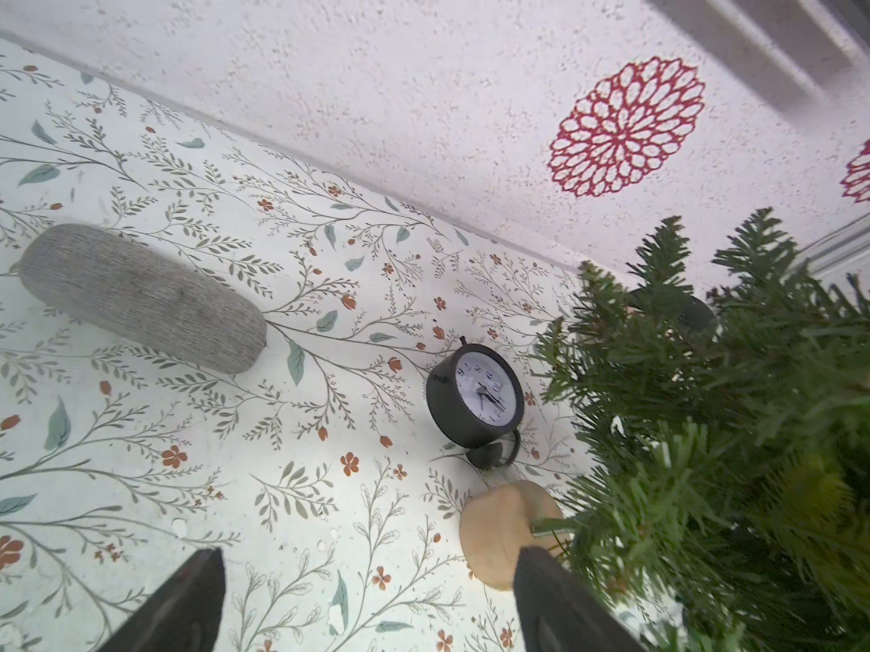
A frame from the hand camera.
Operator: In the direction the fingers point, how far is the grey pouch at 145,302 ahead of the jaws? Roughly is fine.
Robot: Estimated 7 inches.
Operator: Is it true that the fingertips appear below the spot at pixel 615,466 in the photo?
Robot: Yes.
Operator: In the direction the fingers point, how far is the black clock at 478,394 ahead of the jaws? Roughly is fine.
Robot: Estimated 9 inches.
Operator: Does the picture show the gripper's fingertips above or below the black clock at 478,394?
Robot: The gripper's fingertips appear below the black clock at 478,394 in the picture.
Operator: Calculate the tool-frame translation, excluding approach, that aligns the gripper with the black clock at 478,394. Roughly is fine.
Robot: Aligning the claw with the black clock at 478,394 in gripper coordinates takes 3 inches to the right and 4 inches down.
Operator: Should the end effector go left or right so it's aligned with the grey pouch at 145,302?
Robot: That's left.
